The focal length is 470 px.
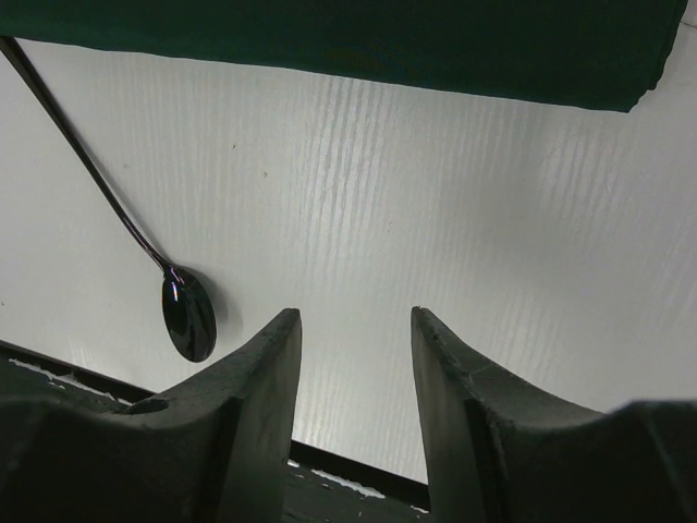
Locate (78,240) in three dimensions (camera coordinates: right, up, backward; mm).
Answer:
(-165, 13, -291)

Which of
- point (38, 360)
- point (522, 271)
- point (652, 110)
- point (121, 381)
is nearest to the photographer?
point (652, 110)

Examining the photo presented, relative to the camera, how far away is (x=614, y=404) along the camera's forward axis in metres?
0.216

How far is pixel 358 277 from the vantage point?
23.7cm

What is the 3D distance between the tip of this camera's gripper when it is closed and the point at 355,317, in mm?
97

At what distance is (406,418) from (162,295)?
0.508 ft

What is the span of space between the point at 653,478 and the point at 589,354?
20.4 centimetres

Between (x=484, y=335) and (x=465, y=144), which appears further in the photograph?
(x=484, y=335)

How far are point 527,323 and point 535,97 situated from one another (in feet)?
0.329

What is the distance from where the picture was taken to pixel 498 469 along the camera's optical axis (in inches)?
2.23

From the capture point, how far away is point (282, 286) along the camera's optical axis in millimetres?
253

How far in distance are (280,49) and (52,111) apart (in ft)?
0.478

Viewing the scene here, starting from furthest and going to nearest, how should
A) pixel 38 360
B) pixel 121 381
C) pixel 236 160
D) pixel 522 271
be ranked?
pixel 38 360 > pixel 121 381 > pixel 236 160 > pixel 522 271

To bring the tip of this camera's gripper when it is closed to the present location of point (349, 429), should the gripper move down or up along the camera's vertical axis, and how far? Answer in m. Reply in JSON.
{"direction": "down", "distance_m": 0.081}

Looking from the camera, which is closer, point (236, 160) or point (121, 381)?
point (236, 160)

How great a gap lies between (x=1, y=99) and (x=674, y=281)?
357 mm

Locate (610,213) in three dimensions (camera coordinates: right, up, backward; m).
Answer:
(0.107, 0.020, -0.188)

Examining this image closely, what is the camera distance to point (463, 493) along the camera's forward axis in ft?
0.238

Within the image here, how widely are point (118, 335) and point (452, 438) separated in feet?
0.939

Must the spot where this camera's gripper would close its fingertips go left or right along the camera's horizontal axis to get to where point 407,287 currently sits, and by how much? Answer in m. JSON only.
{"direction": "right", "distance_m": 0.027}

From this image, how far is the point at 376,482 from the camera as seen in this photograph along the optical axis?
0.282 meters

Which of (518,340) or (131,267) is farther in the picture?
(131,267)

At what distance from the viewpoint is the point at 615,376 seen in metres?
0.211

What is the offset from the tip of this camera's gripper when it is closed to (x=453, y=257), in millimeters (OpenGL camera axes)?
(47, 19, -67)

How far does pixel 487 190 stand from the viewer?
0.660ft

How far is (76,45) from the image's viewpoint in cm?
23.7

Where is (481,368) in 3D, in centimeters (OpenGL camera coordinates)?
(2.7, -2.1, -9.3)
